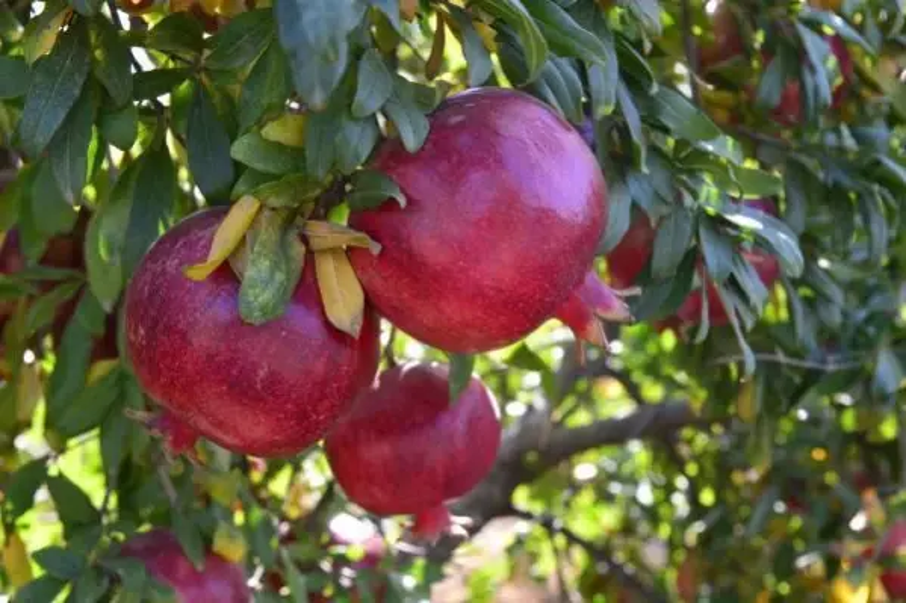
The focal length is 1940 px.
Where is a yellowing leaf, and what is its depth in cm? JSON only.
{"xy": [339, 290], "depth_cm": 66.4}
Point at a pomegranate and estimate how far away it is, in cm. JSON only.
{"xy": [483, 224], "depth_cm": 64.5}
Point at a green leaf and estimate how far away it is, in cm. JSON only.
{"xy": [53, 89], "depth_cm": 73.4}
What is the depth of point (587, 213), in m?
0.67
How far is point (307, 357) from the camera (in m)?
0.66
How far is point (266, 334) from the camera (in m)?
0.66
